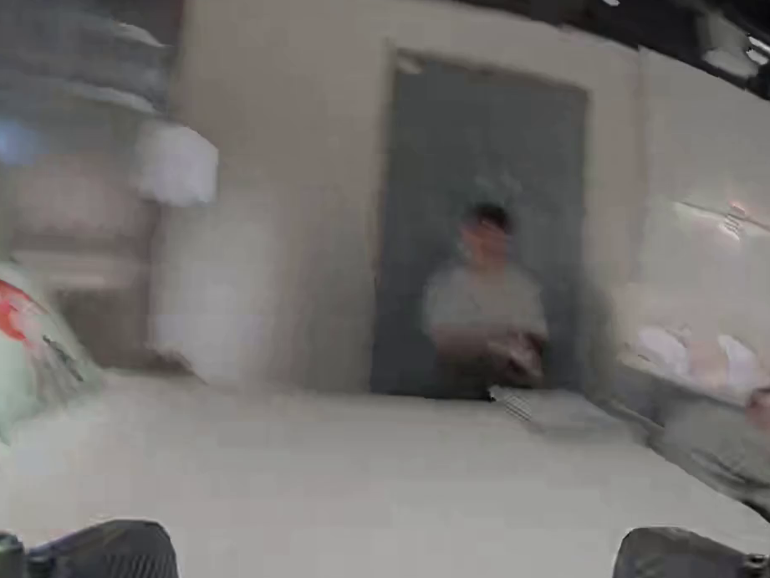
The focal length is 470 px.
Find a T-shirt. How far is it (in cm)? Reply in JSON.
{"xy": [466, 299], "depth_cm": 199.0}
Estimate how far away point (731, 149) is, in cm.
305.2
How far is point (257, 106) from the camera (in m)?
2.747
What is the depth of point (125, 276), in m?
2.264
